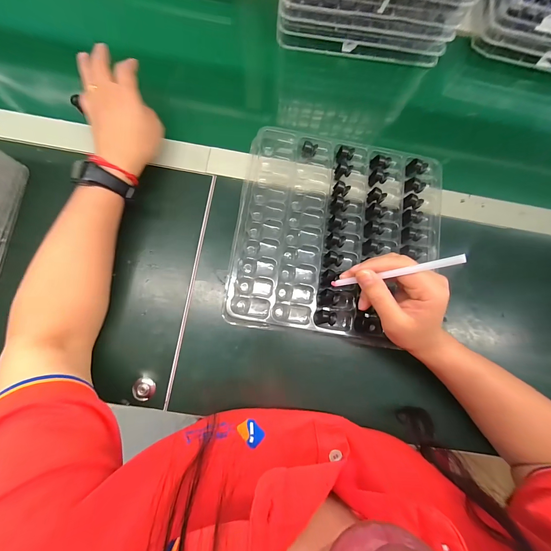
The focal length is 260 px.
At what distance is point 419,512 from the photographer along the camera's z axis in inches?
6.32

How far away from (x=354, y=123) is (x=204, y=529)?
0.64 m

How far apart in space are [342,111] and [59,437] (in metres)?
0.63

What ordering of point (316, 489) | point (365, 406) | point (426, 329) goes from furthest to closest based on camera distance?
point (365, 406) > point (426, 329) > point (316, 489)

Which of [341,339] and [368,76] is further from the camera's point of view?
[368,76]

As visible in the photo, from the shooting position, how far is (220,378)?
30.4 cm

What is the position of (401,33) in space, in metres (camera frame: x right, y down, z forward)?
(0.190, -0.366, 0.387)

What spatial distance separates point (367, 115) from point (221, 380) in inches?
22.40

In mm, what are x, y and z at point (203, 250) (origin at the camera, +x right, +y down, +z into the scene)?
(-93, -32, 331)

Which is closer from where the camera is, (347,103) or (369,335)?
(369,335)

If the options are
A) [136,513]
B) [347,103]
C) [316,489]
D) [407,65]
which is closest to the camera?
[136,513]

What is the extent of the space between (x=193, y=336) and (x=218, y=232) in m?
0.13

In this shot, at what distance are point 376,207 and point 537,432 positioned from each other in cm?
28.7

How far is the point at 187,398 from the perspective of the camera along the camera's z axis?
0.30m

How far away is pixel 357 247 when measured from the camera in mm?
322

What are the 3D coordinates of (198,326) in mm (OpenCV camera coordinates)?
(-95, 63, 314)

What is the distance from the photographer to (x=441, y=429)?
30.8 cm

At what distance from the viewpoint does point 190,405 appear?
0.973 feet

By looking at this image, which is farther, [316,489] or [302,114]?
[302,114]

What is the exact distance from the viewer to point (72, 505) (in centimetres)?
14.7

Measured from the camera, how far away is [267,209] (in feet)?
1.08

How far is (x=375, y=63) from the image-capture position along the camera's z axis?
1.427 ft

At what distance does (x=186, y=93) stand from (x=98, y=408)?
2.865ft
